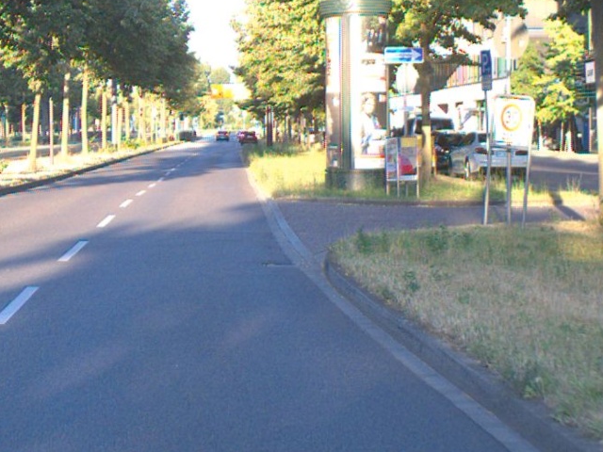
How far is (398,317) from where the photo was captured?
1184cm

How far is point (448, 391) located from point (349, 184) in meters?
24.3

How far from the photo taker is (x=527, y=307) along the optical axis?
11.7 meters

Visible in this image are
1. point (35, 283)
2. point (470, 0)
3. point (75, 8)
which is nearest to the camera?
point (35, 283)

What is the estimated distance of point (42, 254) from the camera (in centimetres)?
1854

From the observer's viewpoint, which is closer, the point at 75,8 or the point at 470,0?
the point at 470,0

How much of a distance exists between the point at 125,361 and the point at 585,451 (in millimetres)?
3735

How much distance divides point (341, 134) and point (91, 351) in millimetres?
26037

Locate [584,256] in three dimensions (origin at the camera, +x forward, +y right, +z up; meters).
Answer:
(17.01, 3.04, -0.30)

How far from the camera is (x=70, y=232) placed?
73.1 ft

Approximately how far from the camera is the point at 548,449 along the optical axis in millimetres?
7564

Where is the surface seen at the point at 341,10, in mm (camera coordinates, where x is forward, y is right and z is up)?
(35961, 946, 4841)

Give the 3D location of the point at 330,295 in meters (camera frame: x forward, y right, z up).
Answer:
(14.79, 0.27, -0.63)

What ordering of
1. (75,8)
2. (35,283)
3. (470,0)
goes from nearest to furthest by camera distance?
(35,283) → (470,0) → (75,8)

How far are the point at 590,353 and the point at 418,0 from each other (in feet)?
99.1

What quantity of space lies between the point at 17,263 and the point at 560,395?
1036cm

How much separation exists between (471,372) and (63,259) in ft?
31.0

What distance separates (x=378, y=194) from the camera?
32.1 m

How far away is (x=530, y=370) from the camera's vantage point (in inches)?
328

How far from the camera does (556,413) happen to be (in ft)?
25.5

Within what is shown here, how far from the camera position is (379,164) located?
119 feet
